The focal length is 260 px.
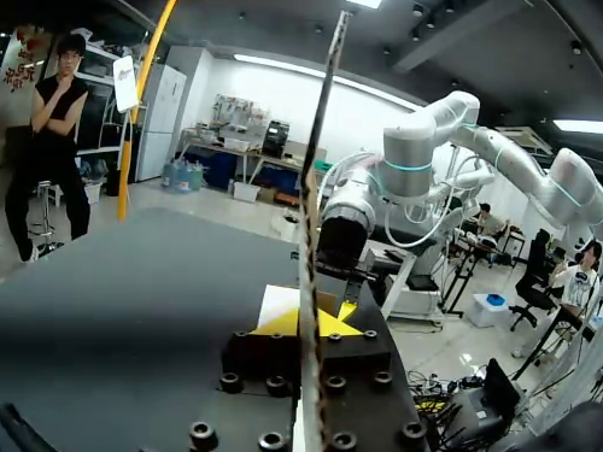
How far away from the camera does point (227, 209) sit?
11.442ft

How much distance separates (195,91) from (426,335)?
5.240 m

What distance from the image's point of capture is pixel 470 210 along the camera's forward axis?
1498 millimetres

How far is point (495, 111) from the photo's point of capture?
4.001 m

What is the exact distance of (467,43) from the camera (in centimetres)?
232.1

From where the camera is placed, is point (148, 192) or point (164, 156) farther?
point (164, 156)

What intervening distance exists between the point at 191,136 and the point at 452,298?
15.789 ft

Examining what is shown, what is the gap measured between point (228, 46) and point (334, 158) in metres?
3.060

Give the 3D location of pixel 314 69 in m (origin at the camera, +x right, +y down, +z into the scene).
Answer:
(0.217, -2.846, 4.003)

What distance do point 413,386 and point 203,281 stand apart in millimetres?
1352

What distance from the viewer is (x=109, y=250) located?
0.419 meters

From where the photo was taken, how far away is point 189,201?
11.022 feet

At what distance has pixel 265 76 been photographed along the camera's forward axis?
4456 millimetres

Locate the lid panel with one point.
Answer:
[323, 152]

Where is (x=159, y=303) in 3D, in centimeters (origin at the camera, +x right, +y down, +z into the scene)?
(-22.6, 12.4, 34.8)

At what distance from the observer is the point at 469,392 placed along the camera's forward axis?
2.435 ft

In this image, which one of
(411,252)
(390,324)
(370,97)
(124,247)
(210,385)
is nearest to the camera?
(210,385)

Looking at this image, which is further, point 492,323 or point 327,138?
point 327,138
